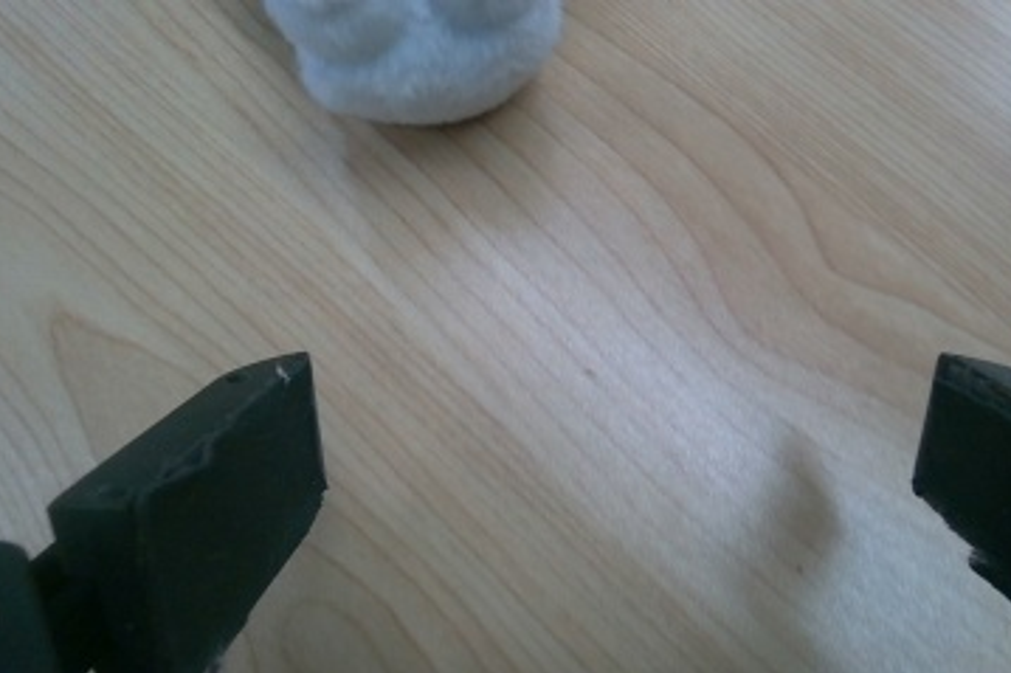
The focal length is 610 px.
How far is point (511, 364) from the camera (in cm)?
12.2
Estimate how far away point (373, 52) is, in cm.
11.2
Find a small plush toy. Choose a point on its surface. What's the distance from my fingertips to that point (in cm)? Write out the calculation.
Where the fingertips would meet: pixel (610, 384), depth ≈ 11.2 cm
Small plush toy: pixel (406, 63), depth ≈ 11.4 cm
Forward = object depth − fingertip depth = 11.4 − 11.2 = 0.2 cm
Right of the fingertips ≈ -3.8 cm
Down from the fingertips ≈ -6.0 cm
Total distance = √(forward² + right² + down²) = √(0.2² + (-3.8)² + (-6.0)²) = 7.1 cm
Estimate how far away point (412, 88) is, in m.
0.117
